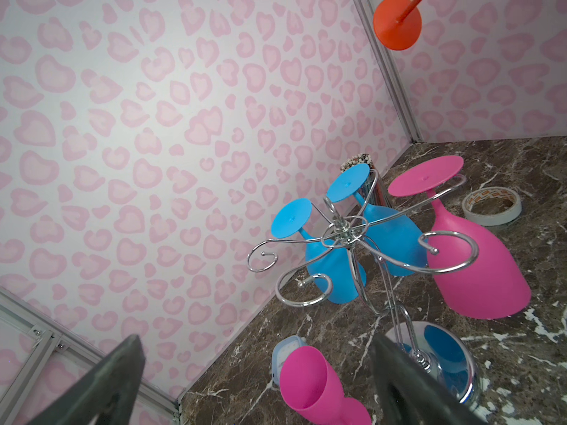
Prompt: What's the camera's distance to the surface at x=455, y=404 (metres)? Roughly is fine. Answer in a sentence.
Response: In this image, the depth of the surface at x=455, y=404 is roughly 0.07 metres.

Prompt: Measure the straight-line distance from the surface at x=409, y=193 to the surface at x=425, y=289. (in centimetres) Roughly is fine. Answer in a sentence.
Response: The distance of the surface at x=409, y=193 from the surface at x=425, y=289 is about 35 centimetres.

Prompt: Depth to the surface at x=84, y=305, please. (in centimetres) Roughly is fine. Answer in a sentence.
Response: Looking through the camera, the surface at x=84, y=305 is about 55 centimetres away.

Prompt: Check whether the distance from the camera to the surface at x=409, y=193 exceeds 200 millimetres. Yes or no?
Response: Yes

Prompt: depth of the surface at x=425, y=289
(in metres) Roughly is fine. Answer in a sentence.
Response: Seen from the camera, the surface at x=425, y=289 lies at a depth of 0.54 metres.

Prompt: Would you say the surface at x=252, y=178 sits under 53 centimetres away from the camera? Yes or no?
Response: No

